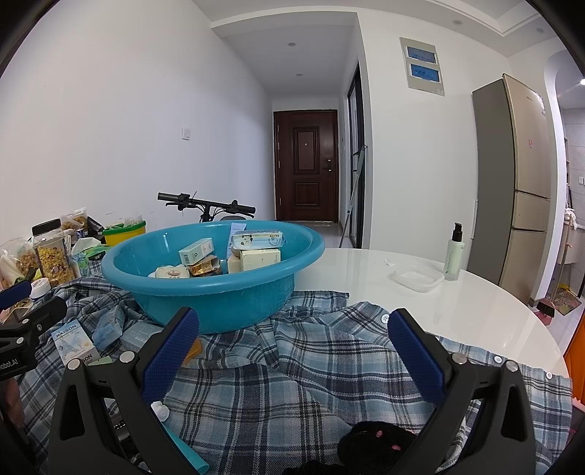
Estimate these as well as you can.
the blue plaid shirt at x=292, y=365 vs the point at x=306, y=207 nearer camera = blue plaid shirt at x=292, y=365
depth separation the white round table at x=420, y=303 to the pump bottle at x=454, y=255 (centimetres) = 5
the pump bottle at x=454, y=255 ↔ the white round table at x=420, y=303 distance (centimetres) = 14
distant one of the point at x=265, y=338, the point at x=196, y=228 = point at x=196, y=228
camera-nearest of the point at x=251, y=340 and the point at x=334, y=172 = point at x=251, y=340
distance from camera to the point at x=263, y=56 (centimetres) = 208
camera depth of the point at x=309, y=59 (centimetres) = 219
the point at x=309, y=59 / the point at x=263, y=56 distance (centimetres) = 61
